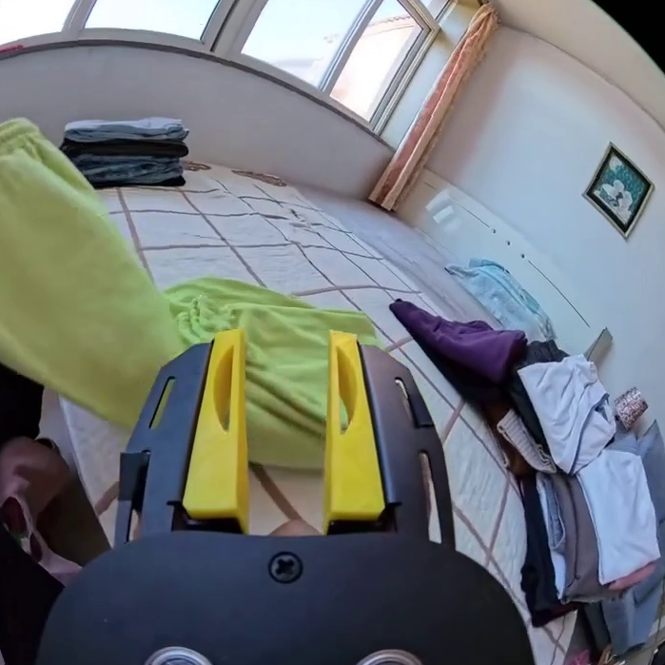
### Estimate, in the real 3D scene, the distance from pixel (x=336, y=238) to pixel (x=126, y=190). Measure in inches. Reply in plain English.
Approximately 27.1 inches.

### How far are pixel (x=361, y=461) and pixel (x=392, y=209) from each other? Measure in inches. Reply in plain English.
Estimated: 94.9 inches.

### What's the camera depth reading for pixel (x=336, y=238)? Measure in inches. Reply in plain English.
About 36.3 inches from the camera.

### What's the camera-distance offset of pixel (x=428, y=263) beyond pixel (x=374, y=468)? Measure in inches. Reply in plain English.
It's 55.1 inches deeper.

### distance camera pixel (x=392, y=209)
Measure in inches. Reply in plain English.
Approximately 85.0 inches.

